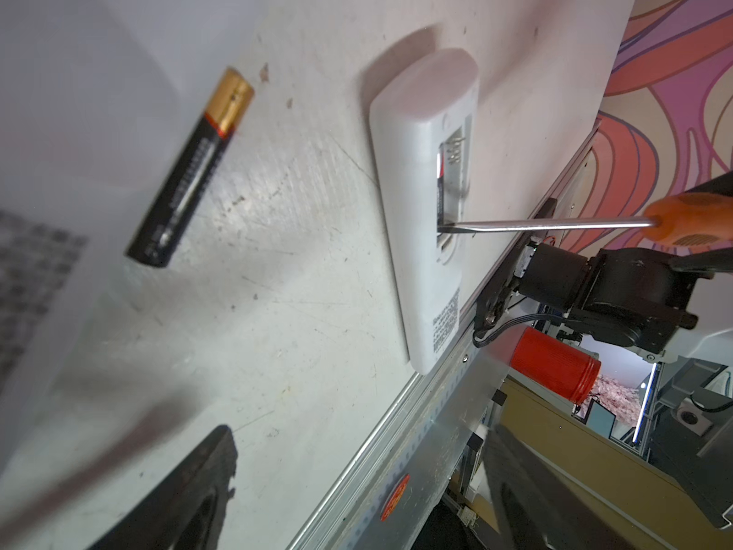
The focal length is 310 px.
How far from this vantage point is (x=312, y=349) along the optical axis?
0.13m

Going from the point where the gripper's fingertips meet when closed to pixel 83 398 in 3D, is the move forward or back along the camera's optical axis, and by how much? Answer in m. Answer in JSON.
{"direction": "back", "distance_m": 0.023}

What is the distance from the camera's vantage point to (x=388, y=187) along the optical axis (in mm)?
118

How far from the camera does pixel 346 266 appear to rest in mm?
129

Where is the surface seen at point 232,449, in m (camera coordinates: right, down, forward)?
(-0.041, 0.049, 0.093)

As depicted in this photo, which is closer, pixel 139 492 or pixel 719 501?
pixel 139 492

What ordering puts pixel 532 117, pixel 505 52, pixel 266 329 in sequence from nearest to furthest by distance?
1. pixel 266 329
2. pixel 505 52
3. pixel 532 117

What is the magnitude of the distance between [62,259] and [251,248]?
4.7 centimetres

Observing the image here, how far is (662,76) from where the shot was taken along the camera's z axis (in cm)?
42.7

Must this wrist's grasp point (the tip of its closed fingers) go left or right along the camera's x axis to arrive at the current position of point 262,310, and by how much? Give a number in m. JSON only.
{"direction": "left", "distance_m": 0.033}

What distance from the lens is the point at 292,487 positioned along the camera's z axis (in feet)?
0.55

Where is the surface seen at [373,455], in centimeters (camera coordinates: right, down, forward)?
(0.6, 13.6, 25.1)

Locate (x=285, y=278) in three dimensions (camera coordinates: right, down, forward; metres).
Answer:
(-0.028, 0.001, 0.107)

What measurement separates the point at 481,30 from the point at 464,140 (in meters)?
0.06

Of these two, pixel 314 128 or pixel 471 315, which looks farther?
pixel 471 315

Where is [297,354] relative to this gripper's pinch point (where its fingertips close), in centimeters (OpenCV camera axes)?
(-2.6, -1.9, 3.2)

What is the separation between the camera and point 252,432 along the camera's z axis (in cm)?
12.4

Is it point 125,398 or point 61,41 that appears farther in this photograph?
point 125,398

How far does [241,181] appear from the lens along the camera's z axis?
81mm

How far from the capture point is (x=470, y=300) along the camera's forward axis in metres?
0.30

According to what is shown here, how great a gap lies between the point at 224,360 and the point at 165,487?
37mm

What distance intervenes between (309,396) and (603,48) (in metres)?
0.44

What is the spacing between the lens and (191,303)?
0.276 feet

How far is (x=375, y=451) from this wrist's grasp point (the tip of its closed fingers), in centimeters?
17.7

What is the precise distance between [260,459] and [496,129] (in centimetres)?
21.6

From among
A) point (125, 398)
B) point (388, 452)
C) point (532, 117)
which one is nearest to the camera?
point (125, 398)

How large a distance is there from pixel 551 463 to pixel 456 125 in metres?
2.56
